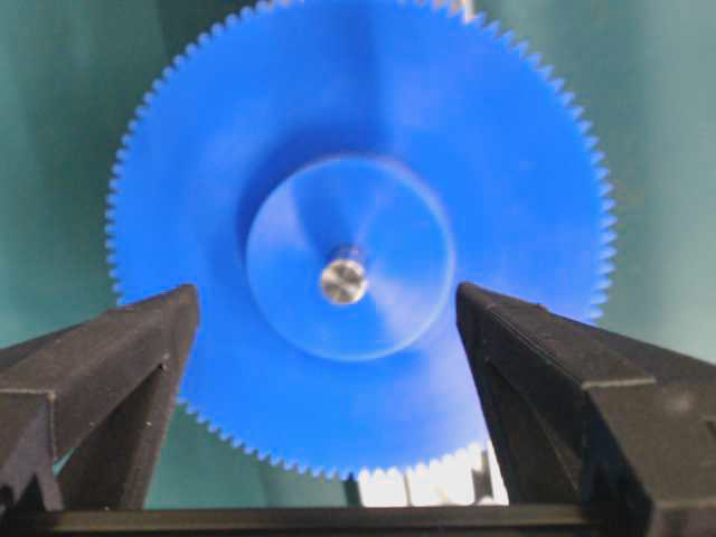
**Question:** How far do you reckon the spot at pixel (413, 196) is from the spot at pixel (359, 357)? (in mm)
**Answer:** Approximately 51 millimeters.

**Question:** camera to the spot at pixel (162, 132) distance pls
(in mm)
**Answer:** Approximately 196 millimeters.

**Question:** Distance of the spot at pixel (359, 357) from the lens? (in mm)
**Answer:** Approximately 212 millimeters.

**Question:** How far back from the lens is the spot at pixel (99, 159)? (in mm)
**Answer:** Approximately 276 millimeters.

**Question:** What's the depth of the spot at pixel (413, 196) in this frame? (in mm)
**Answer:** Approximately 196 millimeters.

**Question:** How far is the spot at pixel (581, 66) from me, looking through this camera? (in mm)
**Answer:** Approximately 256 millimeters.

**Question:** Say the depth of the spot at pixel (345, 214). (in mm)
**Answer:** Approximately 198 millimeters.

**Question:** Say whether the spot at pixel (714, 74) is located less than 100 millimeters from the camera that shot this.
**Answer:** Nope.

